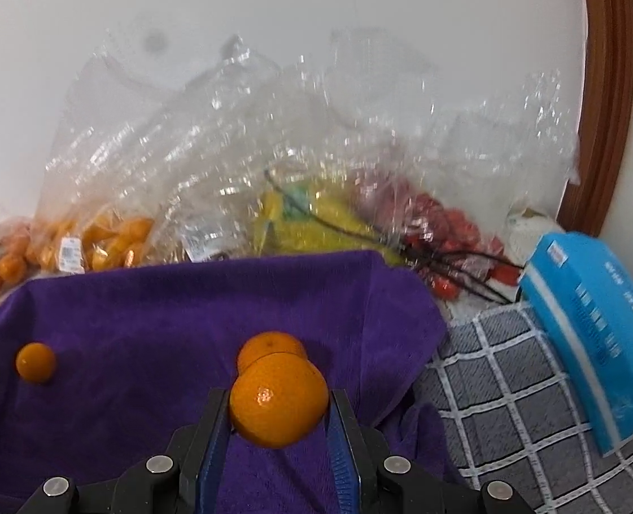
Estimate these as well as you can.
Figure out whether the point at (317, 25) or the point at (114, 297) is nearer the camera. The point at (114, 297).
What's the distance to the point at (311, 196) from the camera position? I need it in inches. 11.1 inches.
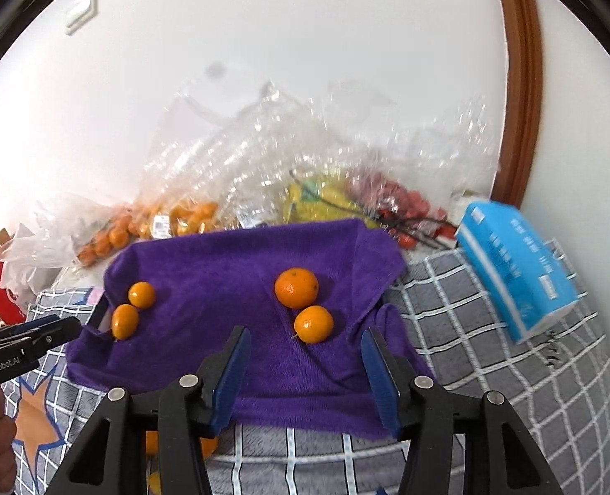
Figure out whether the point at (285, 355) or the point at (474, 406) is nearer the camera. The point at (474, 406).
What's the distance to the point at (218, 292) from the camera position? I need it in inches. 10.7 inches.
